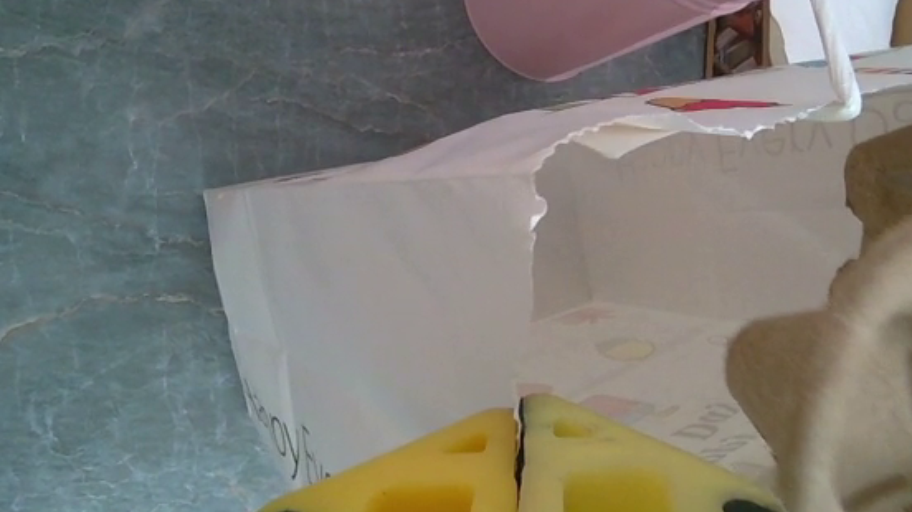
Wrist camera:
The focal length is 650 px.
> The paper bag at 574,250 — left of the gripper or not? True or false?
false
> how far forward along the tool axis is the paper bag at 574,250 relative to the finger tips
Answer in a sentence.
The forward offset of the paper bag at 574,250 from the gripper's fingertips along the tool axis is 23.1 cm.
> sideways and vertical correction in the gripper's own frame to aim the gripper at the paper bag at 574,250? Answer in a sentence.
To line the gripper up with the paper bag at 574,250 in its own frame, it should move 2.4 cm right and 10.9 cm down.
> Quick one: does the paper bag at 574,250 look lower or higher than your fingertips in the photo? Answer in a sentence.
In the photo, the paper bag at 574,250 appears higher than the fingertips.
